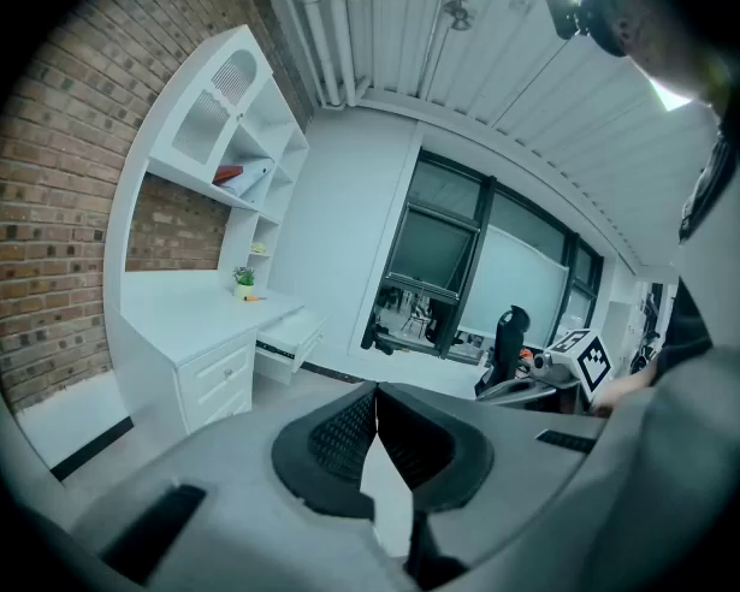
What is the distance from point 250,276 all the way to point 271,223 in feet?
1.61

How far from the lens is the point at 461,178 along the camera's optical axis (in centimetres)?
178.1

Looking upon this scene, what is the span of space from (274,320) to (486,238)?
213.3 centimetres

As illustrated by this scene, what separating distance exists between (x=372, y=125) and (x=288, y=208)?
1.15m

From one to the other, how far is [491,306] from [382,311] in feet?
4.12

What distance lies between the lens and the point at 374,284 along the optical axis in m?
1.55

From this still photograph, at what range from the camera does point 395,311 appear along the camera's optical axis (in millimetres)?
1933

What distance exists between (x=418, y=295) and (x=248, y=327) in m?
1.61

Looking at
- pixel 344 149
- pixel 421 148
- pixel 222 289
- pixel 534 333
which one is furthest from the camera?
pixel 534 333

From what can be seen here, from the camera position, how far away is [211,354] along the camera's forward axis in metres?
0.44

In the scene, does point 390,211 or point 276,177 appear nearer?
point 276,177

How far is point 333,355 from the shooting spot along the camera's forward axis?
163.0cm

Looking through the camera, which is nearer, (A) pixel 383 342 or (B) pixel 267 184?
(B) pixel 267 184

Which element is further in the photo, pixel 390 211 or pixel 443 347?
pixel 443 347

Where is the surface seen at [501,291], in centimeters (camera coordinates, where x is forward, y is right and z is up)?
(182.5, 150.9, 4.4)

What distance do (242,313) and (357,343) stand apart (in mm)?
1061

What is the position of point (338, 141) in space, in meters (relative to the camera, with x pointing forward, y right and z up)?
(1.393, -0.301, 1.460)

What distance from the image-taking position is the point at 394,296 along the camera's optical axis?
1.90 metres

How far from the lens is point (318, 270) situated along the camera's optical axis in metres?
1.54

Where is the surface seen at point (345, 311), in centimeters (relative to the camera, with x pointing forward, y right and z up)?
(158.5, -21.2, -13.2)

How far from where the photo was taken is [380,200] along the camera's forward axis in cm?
146.9

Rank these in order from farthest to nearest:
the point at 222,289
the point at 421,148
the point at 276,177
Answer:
1. the point at 421,148
2. the point at 276,177
3. the point at 222,289

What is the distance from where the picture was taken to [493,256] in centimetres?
178.6
